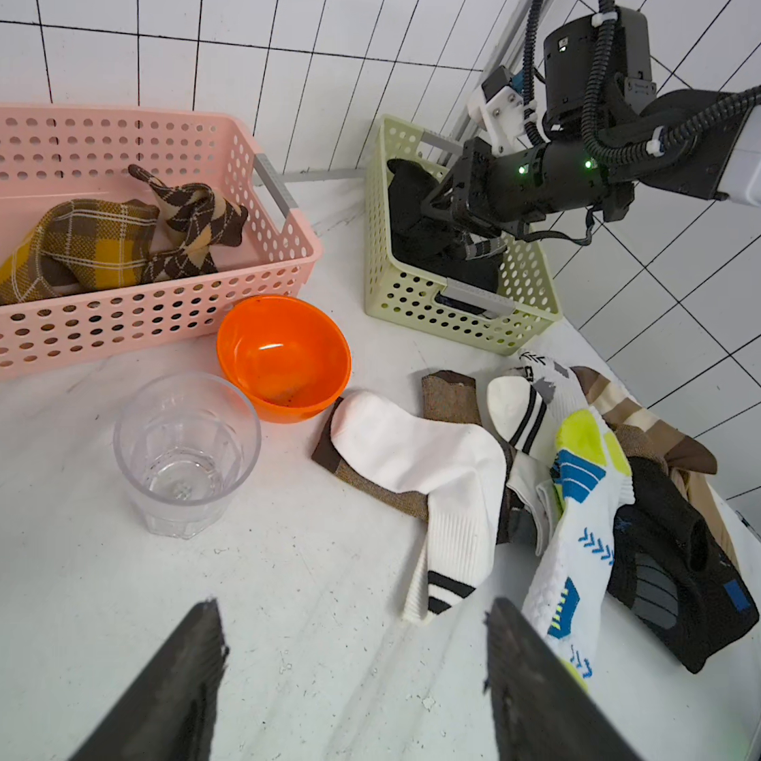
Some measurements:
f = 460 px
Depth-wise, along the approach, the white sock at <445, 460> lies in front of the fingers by 24 cm.
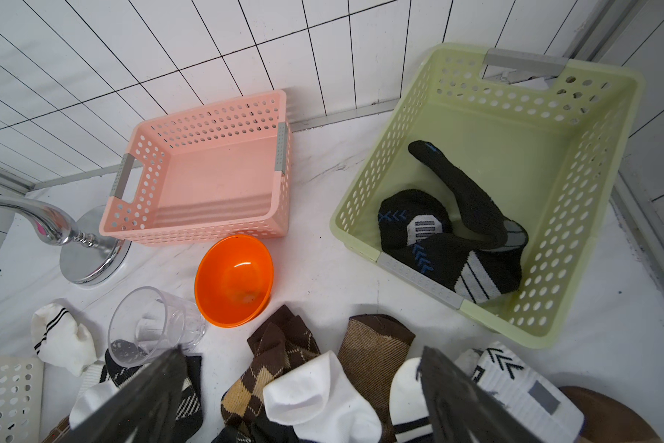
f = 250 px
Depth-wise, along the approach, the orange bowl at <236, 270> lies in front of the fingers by 23 cm.
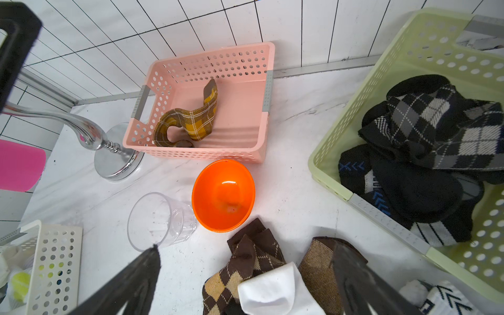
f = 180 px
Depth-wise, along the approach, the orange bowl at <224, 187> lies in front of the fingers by 21 cm.
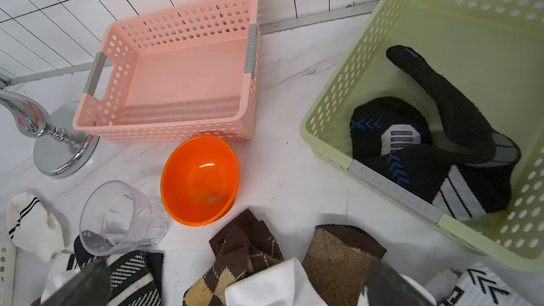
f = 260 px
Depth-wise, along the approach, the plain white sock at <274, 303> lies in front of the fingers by 10 cm.
